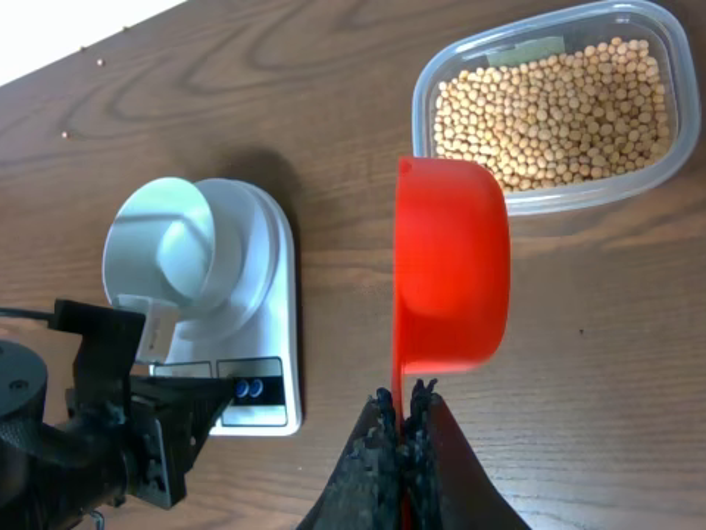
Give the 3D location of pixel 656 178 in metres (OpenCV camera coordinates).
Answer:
(0.162, -0.046, 0.240)

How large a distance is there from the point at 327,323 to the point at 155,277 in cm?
15.9

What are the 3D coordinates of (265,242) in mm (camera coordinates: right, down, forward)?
(-70, -19, 394)

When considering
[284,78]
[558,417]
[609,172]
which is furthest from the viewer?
[284,78]

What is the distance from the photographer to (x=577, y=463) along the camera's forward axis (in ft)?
0.973

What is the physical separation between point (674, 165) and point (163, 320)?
0.320 meters

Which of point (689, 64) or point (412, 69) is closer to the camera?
point (689, 64)

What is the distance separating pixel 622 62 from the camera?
0.275 meters

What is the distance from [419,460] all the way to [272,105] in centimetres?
44.6

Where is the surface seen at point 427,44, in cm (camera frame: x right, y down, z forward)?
(6.3, -18.6, 39.8)

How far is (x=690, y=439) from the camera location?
27.0 centimetres

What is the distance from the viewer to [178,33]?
1.792 ft

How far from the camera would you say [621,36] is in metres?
0.273

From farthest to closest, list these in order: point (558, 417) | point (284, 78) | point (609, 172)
point (284, 78), point (558, 417), point (609, 172)

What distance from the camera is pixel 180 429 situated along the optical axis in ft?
1.022

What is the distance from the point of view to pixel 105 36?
603 mm

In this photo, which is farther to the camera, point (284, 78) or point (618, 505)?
point (284, 78)

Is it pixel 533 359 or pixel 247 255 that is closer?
pixel 533 359

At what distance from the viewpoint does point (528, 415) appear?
1.033 ft

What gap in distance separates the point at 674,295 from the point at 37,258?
0.656 metres

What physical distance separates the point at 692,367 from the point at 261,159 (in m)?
0.384

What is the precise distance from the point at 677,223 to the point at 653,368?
0.095m

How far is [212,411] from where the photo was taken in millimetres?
380
